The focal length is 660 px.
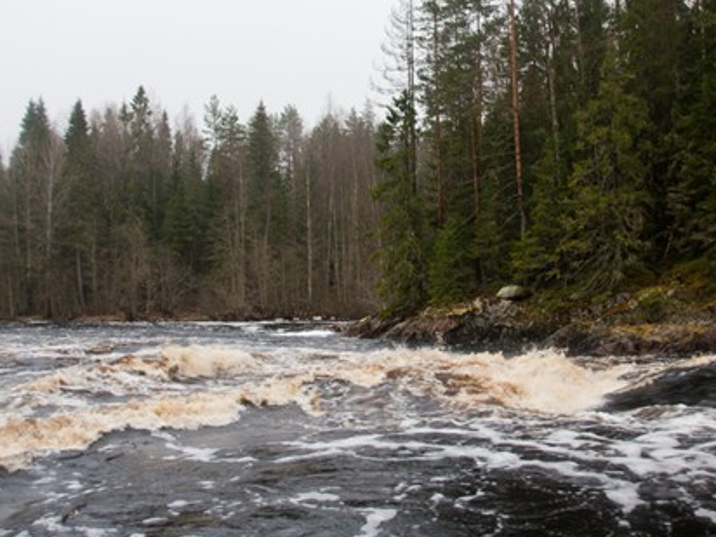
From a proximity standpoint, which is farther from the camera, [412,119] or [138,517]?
[412,119]

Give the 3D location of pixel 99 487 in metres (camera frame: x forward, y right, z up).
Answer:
(7.02, -2.65, -2.27)

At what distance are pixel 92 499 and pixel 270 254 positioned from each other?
47.7 meters

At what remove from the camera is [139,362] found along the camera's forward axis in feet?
52.4

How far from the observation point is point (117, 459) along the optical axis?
816 centimetres

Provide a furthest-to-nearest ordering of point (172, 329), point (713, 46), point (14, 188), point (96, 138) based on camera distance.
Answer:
1. point (96, 138)
2. point (14, 188)
3. point (172, 329)
4. point (713, 46)

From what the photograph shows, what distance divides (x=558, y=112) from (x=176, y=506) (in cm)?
2713

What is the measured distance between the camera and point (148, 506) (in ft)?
21.0

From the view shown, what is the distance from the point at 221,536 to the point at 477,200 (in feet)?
86.4

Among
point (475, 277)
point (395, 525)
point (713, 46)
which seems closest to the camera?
point (395, 525)

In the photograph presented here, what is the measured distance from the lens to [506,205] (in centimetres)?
2851

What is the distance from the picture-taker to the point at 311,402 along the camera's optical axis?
1175cm

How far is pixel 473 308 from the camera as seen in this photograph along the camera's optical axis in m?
25.6

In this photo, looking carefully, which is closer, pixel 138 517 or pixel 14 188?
pixel 138 517

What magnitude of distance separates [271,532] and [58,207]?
54657mm

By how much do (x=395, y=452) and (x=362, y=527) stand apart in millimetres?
2517

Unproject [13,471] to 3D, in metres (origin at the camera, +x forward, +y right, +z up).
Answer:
(7.57, -3.78, -2.24)

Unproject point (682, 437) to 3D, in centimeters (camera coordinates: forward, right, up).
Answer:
(806, 414, -215)

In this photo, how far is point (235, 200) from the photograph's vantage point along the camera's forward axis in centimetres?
5627

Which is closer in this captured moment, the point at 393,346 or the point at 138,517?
the point at 138,517

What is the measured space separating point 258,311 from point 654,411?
131ft

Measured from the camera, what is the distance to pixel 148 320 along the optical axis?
47.7 metres

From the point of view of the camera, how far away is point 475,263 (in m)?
28.9
